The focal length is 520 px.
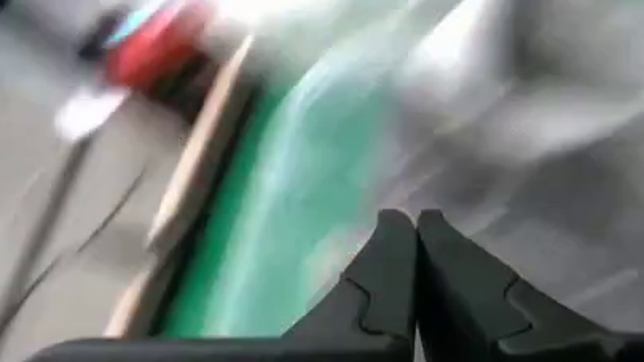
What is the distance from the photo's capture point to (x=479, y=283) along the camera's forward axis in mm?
72

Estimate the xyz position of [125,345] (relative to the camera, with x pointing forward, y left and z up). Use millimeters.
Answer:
(38, 14, -11)

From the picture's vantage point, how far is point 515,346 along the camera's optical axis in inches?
2.16

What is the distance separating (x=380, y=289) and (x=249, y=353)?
0.037 metres

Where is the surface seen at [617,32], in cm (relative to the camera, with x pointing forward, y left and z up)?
(12.8, -7.8, 3.9)

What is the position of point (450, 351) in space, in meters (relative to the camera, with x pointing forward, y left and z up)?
(0.077, -0.019, -0.025)

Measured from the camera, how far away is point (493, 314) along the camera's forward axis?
6.3 centimetres

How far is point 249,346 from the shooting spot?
37 mm

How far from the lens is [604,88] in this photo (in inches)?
4.90

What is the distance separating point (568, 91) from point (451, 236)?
66 mm

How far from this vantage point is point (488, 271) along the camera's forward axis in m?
0.075

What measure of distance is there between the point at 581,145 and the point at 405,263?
72 millimetres

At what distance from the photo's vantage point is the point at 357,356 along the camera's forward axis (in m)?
0.036

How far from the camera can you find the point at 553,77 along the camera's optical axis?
13.1 cm

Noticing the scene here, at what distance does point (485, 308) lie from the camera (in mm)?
65
